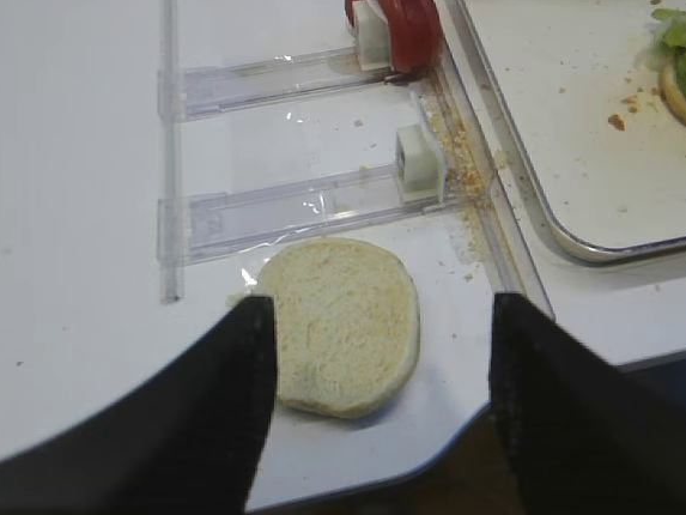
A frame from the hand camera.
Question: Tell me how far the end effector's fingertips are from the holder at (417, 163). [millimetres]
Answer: Approximately 183 mm.

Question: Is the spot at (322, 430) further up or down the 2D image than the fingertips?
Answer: Down.

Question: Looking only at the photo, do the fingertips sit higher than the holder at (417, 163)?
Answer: No.

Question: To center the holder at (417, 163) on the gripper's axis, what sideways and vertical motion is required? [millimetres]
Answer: Right 20 mm / down 21 mm.

